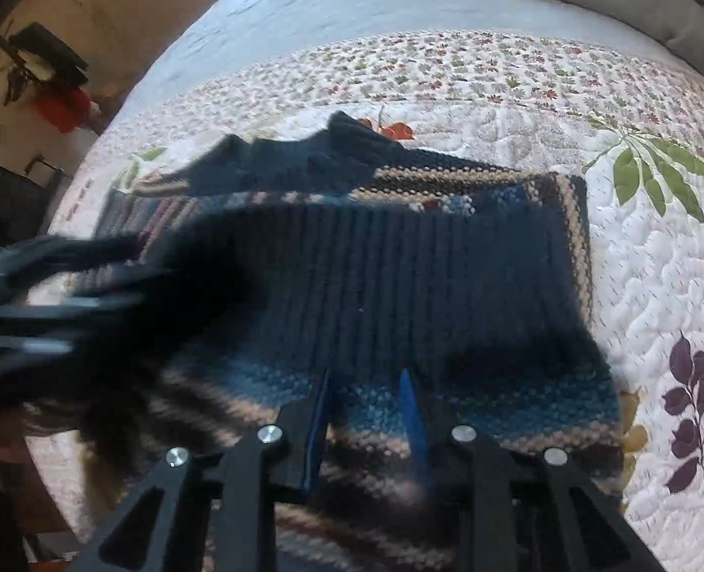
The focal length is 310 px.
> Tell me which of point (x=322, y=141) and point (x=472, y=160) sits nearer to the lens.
point (x=472, y=160)
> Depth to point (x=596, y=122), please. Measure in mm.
155 millimeters
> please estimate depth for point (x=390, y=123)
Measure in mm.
218 millimeters
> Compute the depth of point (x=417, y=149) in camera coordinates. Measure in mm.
188 millimeters
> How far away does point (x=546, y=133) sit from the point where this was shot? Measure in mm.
169 millimeters
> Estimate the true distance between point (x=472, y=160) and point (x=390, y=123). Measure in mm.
83 millimeters
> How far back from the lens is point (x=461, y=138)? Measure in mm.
191 millimeters
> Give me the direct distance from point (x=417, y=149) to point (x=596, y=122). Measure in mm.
151 millimeters
